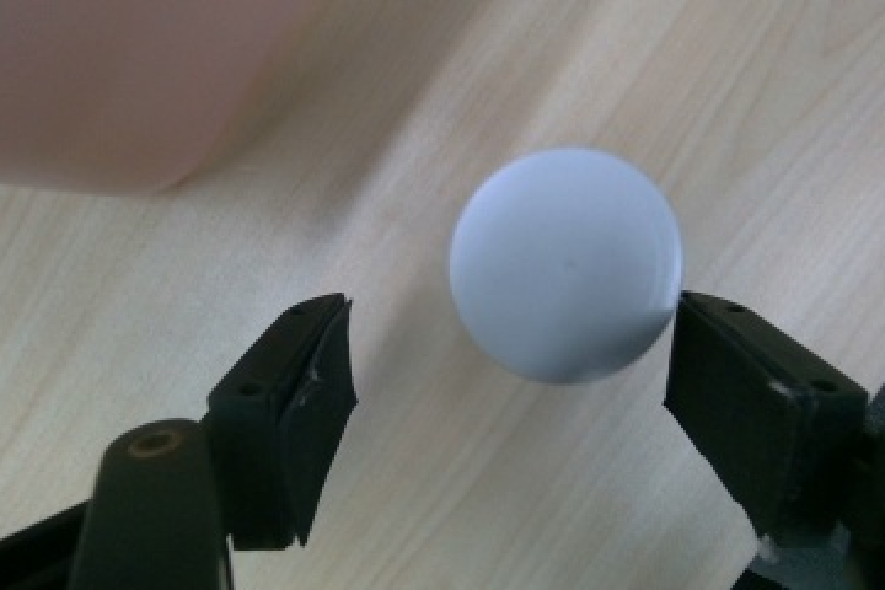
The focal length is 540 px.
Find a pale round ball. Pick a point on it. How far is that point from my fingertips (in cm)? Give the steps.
Where the fingertips would meet: pixel (505, 330), depth ≈ 11.4 cm
Pale round ball: pixel (566, 281), depth ≈ 9.0 cm
Ahead = object depth - fingertip depth = 9.0 - 11.4 = -2.4 cm
Right of the fingertips ≈ 0.8 cm
Down from the fingertips ≈ -1.0 cm
Straight-line distance = √(ahead² + right² + down²) = √((-2.4)² + 0.8² + (-1.0)²) = 2.7 cm
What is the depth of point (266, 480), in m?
0.07
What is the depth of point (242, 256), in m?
0.14
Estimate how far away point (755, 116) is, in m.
0.14
